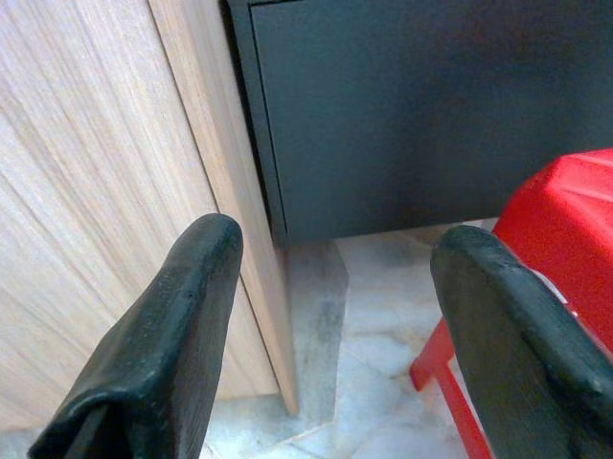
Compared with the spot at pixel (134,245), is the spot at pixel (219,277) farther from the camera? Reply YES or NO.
NO.
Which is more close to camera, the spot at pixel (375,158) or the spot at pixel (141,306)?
The spot at pixel (141,306).
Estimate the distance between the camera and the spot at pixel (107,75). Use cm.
Approximately 21.1 cm.
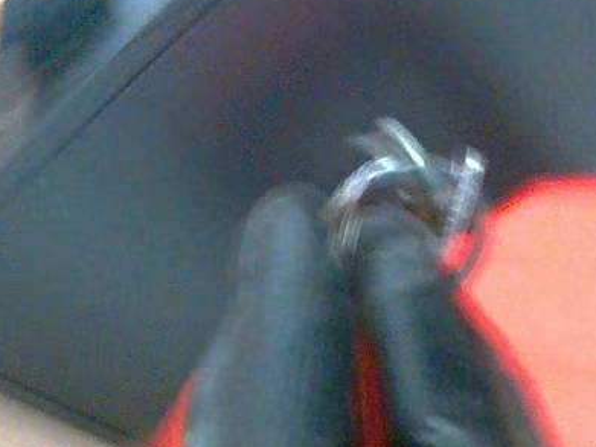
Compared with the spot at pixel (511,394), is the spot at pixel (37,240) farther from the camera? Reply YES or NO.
YES.
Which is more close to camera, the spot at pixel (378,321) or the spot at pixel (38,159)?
The spot at pixel (378,321).
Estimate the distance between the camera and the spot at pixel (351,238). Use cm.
Approximately 8.3 cm.
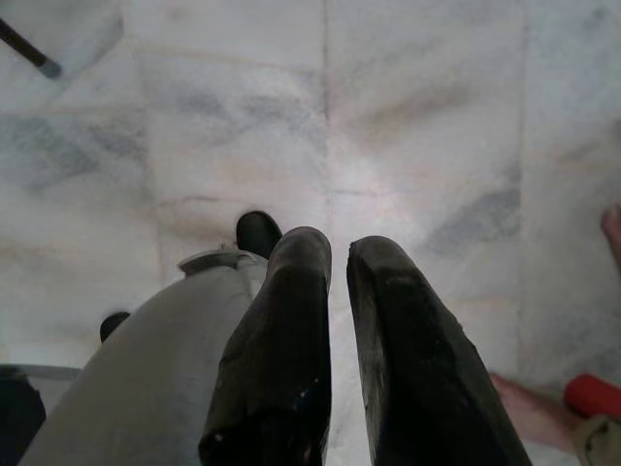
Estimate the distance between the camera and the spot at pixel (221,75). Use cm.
Approximately 60.8 cm.
